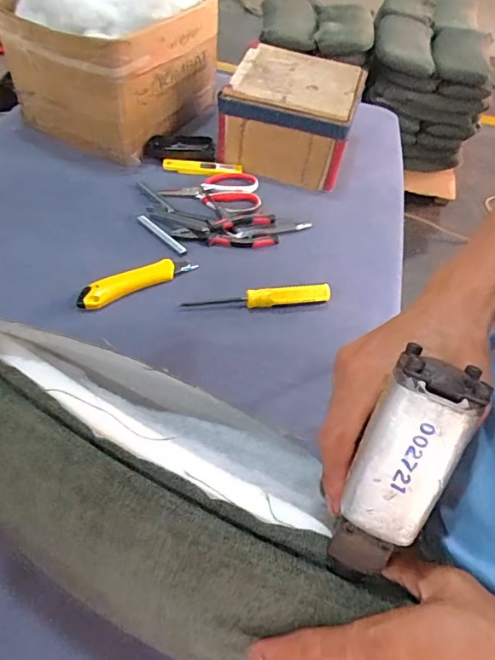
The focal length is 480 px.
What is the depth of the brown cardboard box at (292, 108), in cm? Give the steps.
Opposite edges: (218, 94), (348, 133)
True size across the line of sight ≈ 24.1 cm
Size in the image = √((348 - 218)² + (133 - 94)²) = 136 px
Depth = focal length × true size / size in the image = 480 × 24.1 / 136 = 85.1 cm
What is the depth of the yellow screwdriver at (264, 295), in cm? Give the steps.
Opposite edges: (180, 306), (330, 292)
True size across the line of sight ≈ 20.0 cm
Size in the image = √((330 - 180)² + (306 - 292)²) = 151 px
Depth = focal length × true size / size in the image = 480 × 20.0 / 151 = 63.6 cm
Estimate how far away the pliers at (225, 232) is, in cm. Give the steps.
Opposite edges: (170, 234), (277, 235)
True size across the line of sight ≈ 15.9 cm
Size in the image = √((277 - 170)² + (235 - 234)²) = 107 px
Depth = focal length × true size / size in the image = 480 × 15.9 / 107 = 71.3 cm
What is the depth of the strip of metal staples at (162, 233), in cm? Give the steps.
Opposite edges: (138, 216), (185, 254)
True size across the line of sight ≈ 9.0 cm
Size in the image = √((185 - 138)² + (254 - 216)²) = 60 px
Depth = focal length × true size / size in the image = 480 × 9.0 / 60 = 72.0 cm
